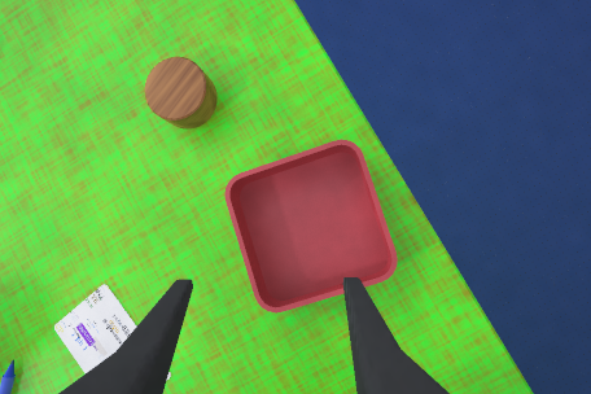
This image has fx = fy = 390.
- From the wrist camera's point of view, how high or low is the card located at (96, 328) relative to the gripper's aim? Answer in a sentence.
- The TCP, moving up or down in the tool frame to center on the card located at (96, 328), needs to go 5.8 inches down.
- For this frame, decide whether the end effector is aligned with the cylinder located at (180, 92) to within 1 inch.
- No
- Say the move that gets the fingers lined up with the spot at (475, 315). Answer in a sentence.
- The sideways and vertical offset from the gripper's axis to the spot at (475, 315) is 5.0 inches to the right and 4.6 inches down.
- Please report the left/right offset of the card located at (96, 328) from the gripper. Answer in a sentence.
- Laterally, the card located at (96, 328) lies away from the gripper tips by 5.6 inches to the left.
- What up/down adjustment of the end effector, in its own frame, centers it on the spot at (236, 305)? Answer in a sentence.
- In tool coordinates, the vertical delta from the gripper's pointing axis to the spot at (236, 305) is 4.9 inches down.
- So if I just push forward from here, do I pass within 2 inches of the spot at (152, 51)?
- No
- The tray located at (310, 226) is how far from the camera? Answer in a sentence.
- The tray located at (310, 226) sits 10.8 inches from the camera.
